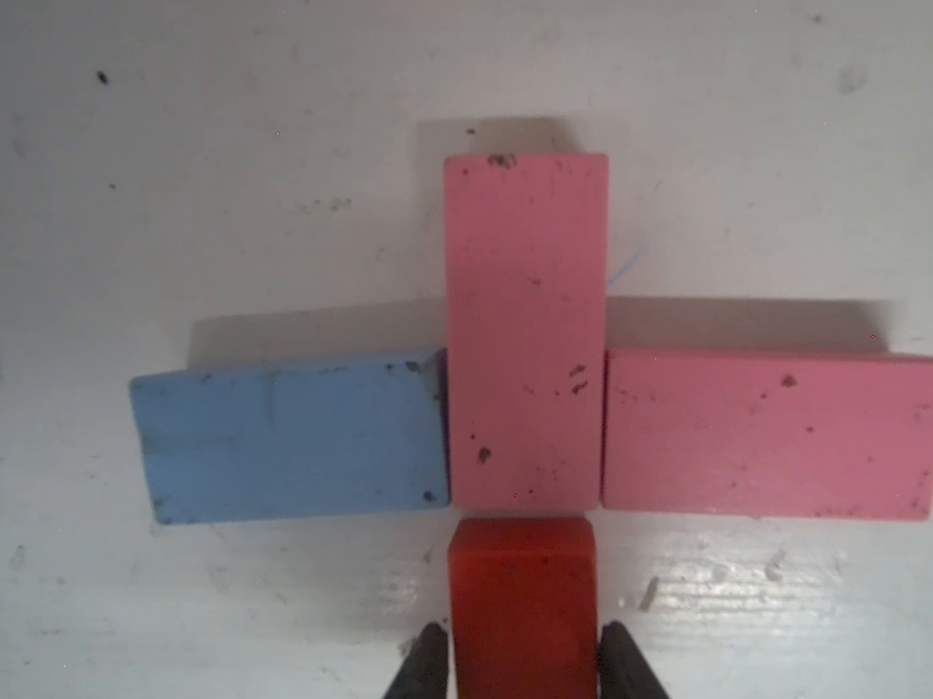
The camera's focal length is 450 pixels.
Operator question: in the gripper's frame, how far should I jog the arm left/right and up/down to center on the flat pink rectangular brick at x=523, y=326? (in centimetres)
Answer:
The alignment correction needed for the flat pink rectangular brick at x=523, y=326 in the end effector's frame is 0.1 centimetres right and 6.2 centimetres up.
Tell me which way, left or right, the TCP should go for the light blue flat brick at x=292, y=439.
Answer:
Left.
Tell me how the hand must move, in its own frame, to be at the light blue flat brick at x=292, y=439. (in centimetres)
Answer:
In the end effector's own frame, reaching the light blue flat brick at x=292, y=439 takes a move of 4.4 centimetres left, 4.2 centimetres up and 1.0 centimetres forward.
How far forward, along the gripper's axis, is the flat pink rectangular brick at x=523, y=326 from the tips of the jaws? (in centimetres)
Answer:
That'd be 1.3 centimetres.
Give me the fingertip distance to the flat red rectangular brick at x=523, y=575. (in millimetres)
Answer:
The flat red rectangular brick at x=523, y=575 is 20 millimetres away.
